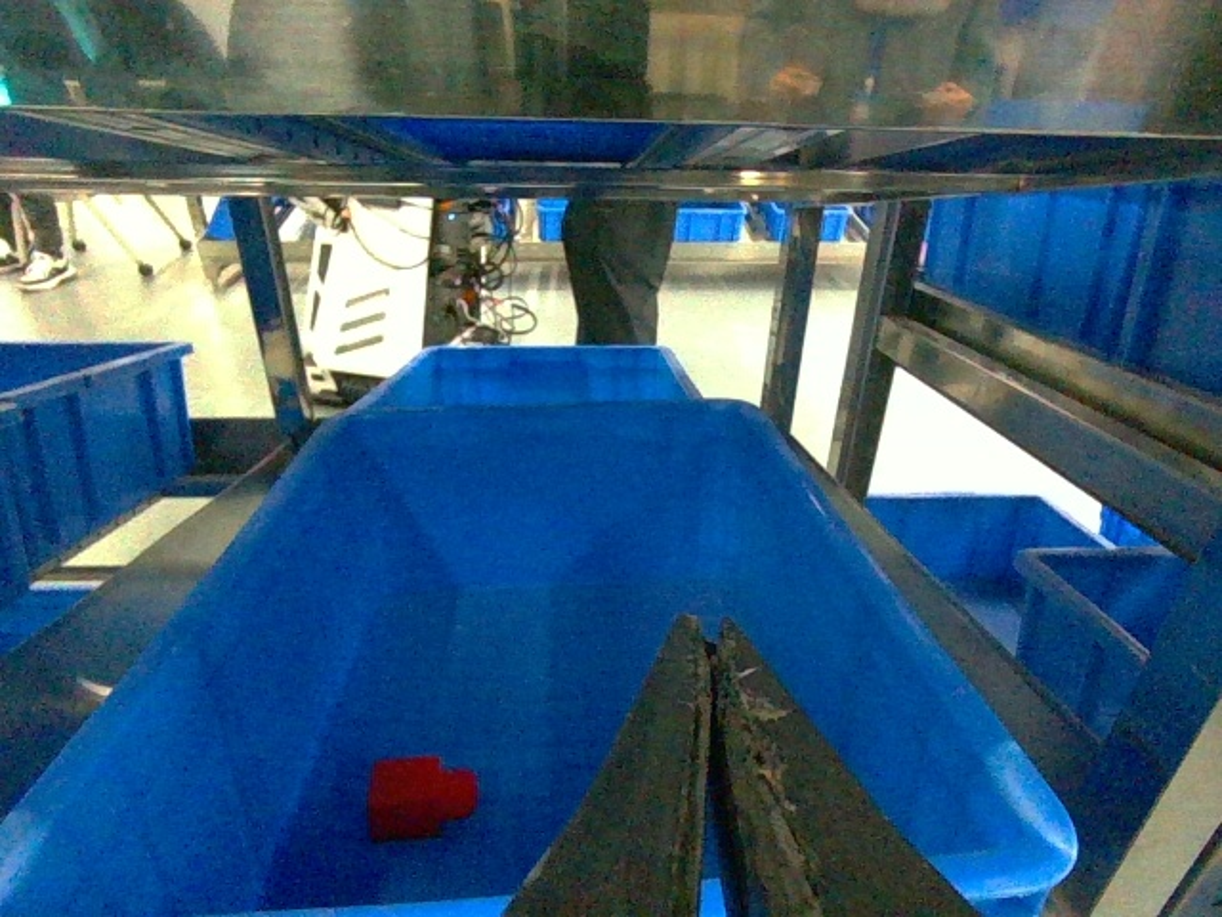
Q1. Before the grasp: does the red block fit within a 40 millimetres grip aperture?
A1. nope

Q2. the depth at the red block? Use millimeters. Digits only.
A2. 409

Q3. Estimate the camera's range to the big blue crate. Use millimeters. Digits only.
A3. 302

